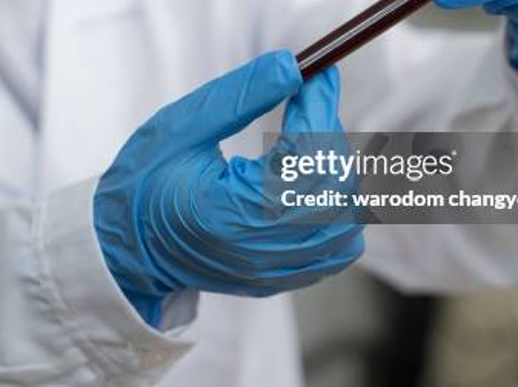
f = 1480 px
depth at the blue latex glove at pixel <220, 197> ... 0.681 meters
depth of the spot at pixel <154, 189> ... 0.695 meters
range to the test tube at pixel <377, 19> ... 0.674 meters
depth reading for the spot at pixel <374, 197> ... 0.734 meters
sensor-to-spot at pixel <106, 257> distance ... 0.714 meters
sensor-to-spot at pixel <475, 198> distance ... 0.793 meters
